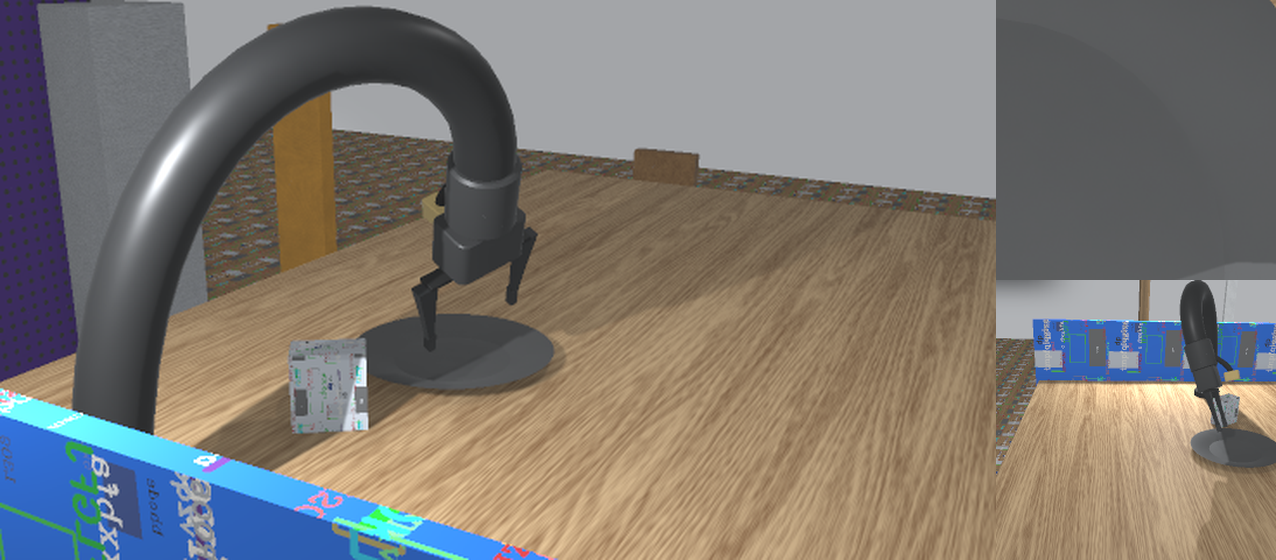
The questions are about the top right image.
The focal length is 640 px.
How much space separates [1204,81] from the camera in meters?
0.209

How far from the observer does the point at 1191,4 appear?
21.2 centimetres

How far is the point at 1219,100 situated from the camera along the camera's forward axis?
0.687 feet

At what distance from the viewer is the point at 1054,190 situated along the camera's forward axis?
18.4cm
